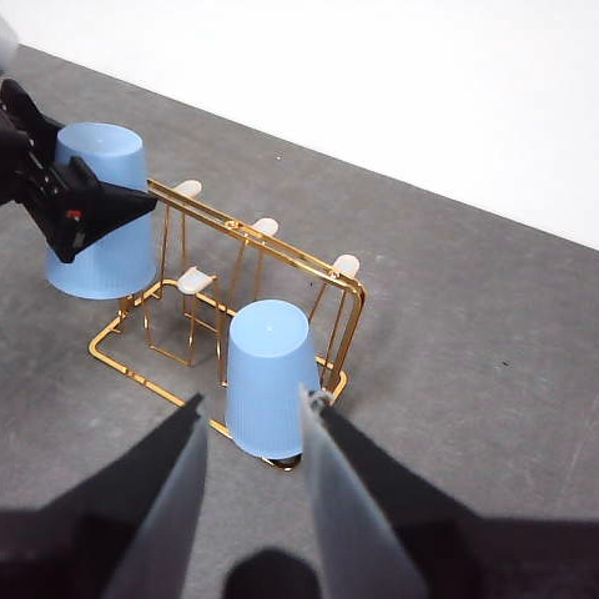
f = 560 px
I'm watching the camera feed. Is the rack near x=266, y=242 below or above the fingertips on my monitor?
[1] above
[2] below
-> 1
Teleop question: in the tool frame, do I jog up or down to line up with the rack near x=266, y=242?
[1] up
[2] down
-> 2
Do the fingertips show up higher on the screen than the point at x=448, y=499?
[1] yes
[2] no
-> 1
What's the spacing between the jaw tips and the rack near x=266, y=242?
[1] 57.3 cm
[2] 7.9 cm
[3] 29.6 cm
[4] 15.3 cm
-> 3
